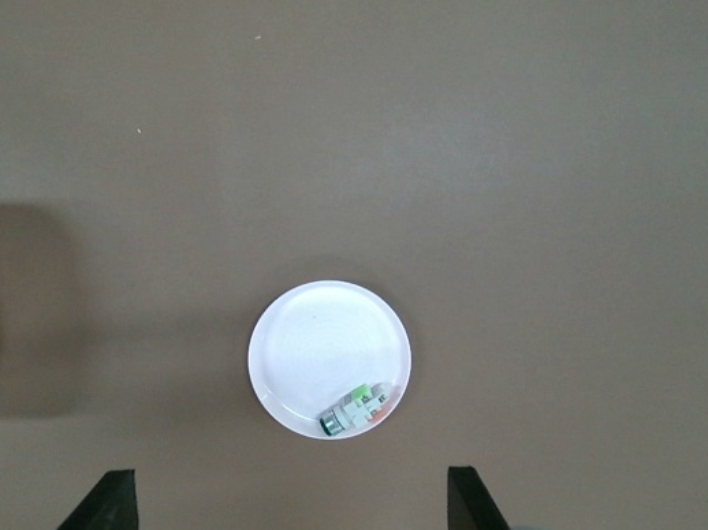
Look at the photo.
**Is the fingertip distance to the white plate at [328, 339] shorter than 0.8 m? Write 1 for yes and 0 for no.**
1

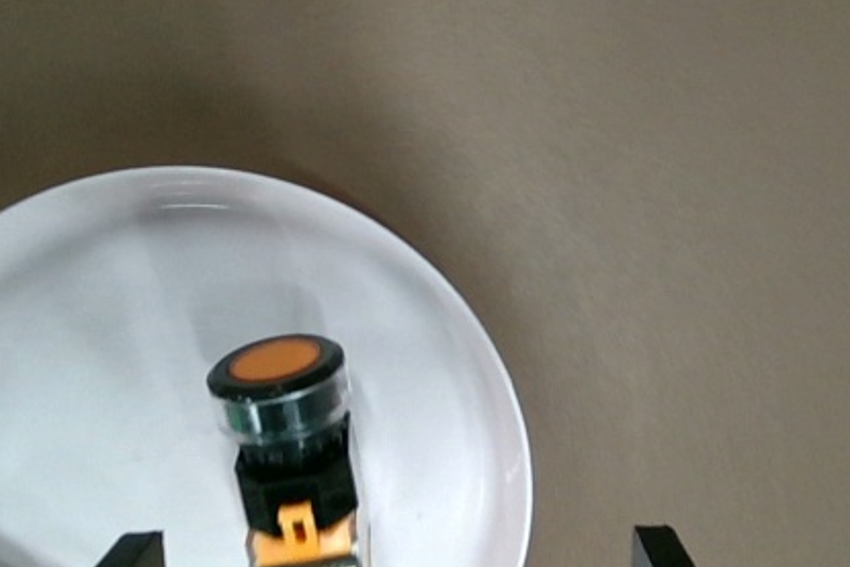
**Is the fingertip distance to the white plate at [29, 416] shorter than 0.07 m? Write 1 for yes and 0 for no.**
0

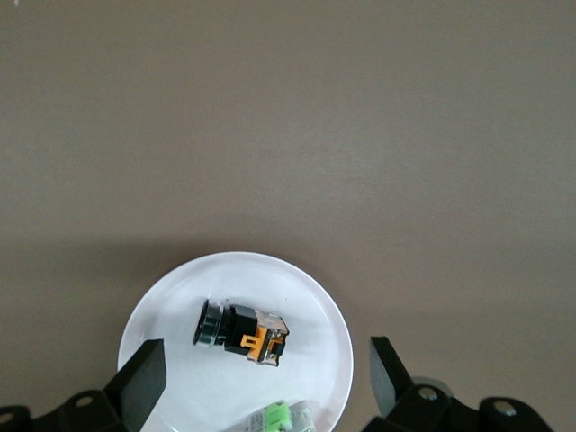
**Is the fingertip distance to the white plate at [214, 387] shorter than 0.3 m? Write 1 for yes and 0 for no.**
1

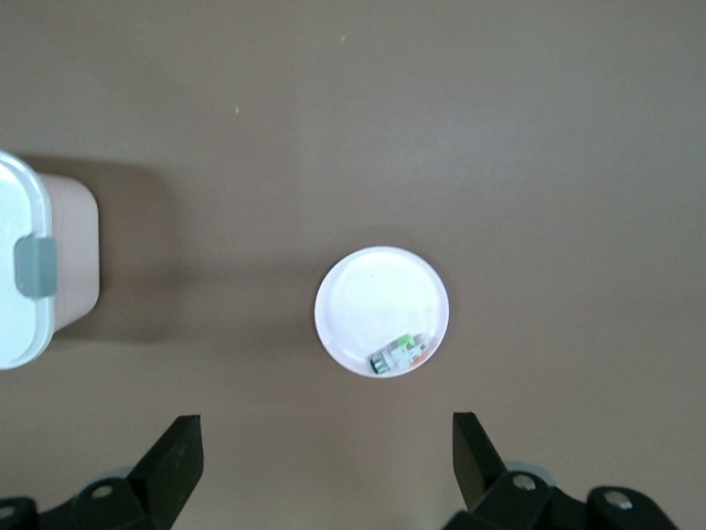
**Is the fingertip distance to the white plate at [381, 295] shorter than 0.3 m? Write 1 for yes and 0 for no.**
0

